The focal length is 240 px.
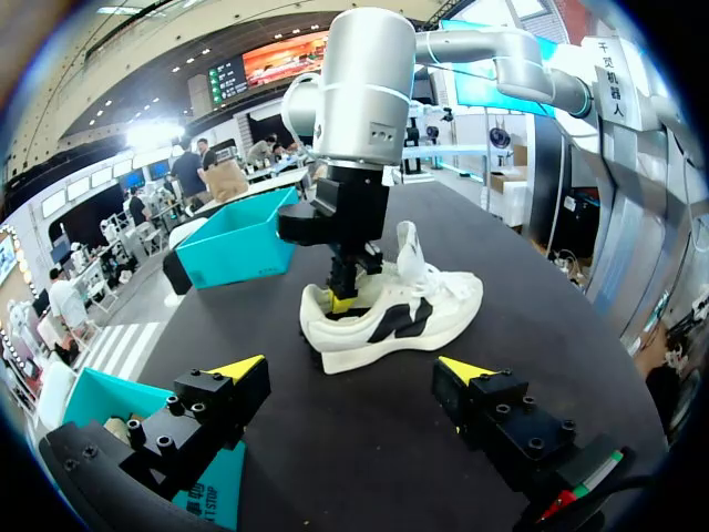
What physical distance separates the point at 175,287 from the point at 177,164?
2349 millimetres

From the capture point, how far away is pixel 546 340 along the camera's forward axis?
0.878 ft

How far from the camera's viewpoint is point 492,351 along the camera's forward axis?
0.944ft

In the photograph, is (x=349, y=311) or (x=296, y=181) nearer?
(x=349, y=311)

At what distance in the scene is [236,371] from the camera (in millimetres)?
84

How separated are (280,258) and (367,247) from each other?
35.2cm

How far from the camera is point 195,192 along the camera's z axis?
2.59 m

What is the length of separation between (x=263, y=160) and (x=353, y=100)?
4260mm

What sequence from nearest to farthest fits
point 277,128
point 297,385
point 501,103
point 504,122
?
point 297,385, point 501,103, point 504,122, point 277,128

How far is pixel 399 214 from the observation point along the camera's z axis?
30.08 inches

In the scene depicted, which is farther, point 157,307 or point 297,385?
point 157,307

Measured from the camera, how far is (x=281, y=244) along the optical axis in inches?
22.41

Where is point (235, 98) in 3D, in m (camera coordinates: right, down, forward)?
(-3.368, -4.999, 4.739)

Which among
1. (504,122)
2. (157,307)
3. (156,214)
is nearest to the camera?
(157,307)

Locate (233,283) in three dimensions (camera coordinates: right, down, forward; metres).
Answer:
(-0.320, 0.031, 0.573)

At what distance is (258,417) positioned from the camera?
0.860 ft

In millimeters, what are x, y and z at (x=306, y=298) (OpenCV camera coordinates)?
(-58, 34, 291)

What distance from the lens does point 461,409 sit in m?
0.07

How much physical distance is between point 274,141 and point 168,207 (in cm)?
297.7

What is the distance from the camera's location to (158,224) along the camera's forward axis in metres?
4.17

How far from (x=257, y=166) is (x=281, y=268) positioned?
385.6 cm

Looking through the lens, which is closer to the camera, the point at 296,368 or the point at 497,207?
the point at 296,368

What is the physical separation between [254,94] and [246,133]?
1.29 meters
